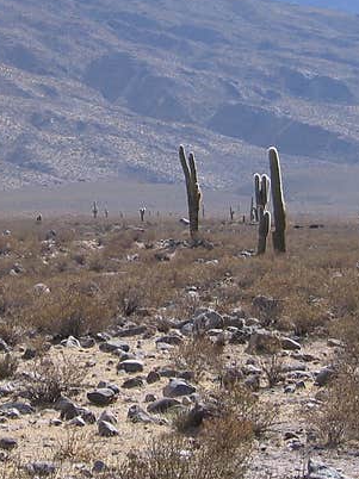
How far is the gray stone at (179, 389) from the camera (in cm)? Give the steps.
Edges: (163, 388), (196, 388)
Physical span: about 28.2 cm
Apparent span = 196 - 163 = 33 px
Focal length: about 1070 px
Depth = focal length * physical span / apparent span = 1070 * 28.2 / 33 = 914.4 cm
